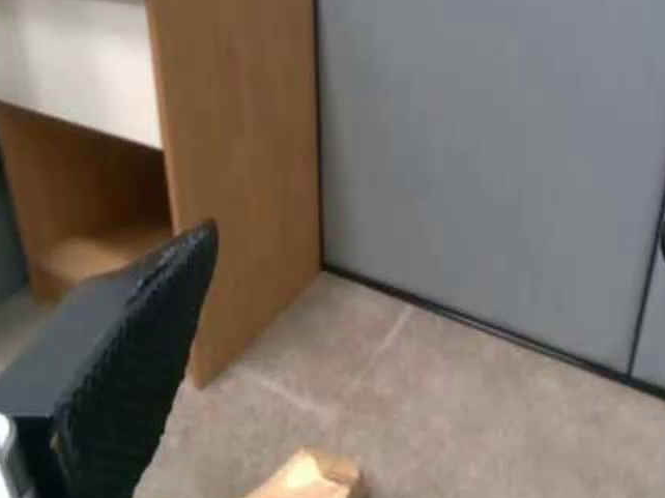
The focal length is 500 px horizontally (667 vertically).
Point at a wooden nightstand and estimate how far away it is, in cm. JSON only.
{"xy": [149, 76], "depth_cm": 59.8}
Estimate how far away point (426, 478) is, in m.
0.64
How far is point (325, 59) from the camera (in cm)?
85.5
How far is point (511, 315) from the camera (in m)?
0.83
